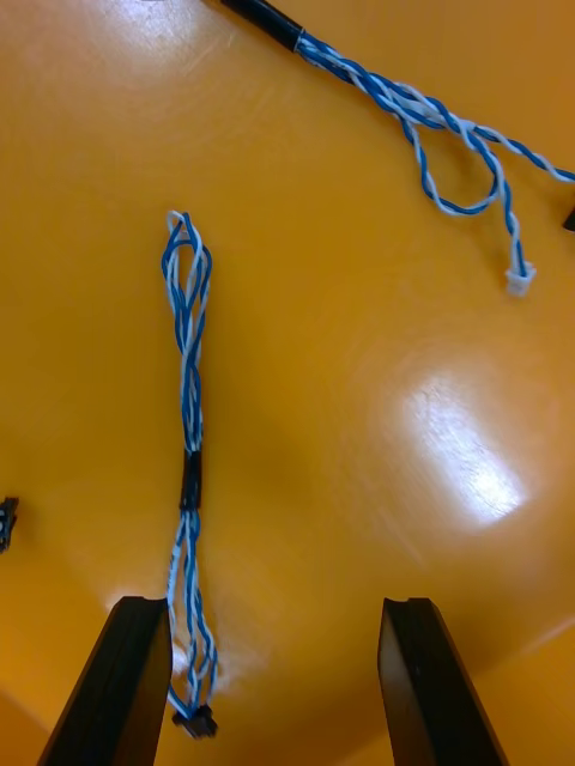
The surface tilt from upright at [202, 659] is 85°.
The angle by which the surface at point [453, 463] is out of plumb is 90°.
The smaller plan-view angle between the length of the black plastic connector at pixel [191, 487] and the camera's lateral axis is 87°.
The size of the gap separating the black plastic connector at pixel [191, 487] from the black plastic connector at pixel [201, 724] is 63 millimetres.
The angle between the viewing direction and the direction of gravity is 16°.
